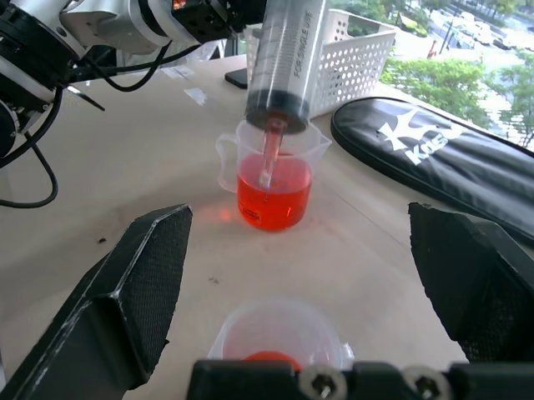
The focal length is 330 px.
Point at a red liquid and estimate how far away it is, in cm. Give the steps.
Position in the image: (275, 207)
Opposite edges: (238, 188), (308, 197)
Size in pixels = √((308 - 238)² + (197 - 188)²) = 71 px
Real size ≈ 7.6 cm
Depth = focal length × real size / size in pixels = 330 × 7.6 / 71 = 35.3 cm
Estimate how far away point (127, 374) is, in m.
0.066
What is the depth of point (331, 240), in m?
0.359
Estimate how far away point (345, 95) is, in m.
0.578
